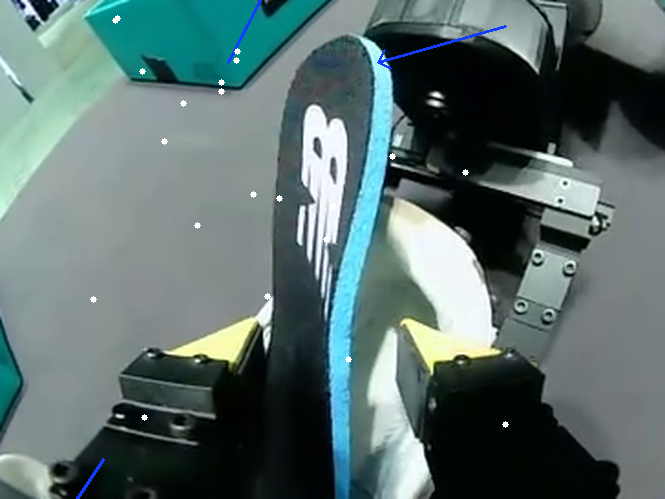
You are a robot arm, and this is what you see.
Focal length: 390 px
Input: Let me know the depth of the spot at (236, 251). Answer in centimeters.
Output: 27.9
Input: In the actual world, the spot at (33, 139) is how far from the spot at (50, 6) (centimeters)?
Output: 296.3
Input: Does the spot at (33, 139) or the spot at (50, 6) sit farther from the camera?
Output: spot at (50, 6)
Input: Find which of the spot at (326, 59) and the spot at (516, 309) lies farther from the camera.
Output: spot at (516, 309)
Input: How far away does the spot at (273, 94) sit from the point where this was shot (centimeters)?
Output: 36.5
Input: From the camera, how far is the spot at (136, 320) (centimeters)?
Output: 27.8
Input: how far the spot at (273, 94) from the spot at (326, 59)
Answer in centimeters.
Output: 28.7
